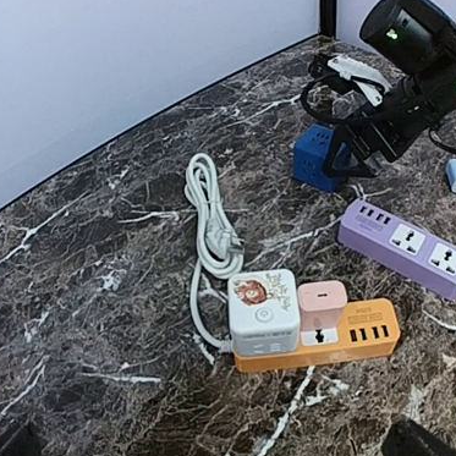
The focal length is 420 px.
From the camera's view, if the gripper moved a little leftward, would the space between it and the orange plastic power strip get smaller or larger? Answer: Larger
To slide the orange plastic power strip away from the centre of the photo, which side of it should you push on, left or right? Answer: Left
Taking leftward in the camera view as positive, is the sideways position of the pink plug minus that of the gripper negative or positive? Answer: Negative
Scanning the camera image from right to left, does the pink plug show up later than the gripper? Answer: No
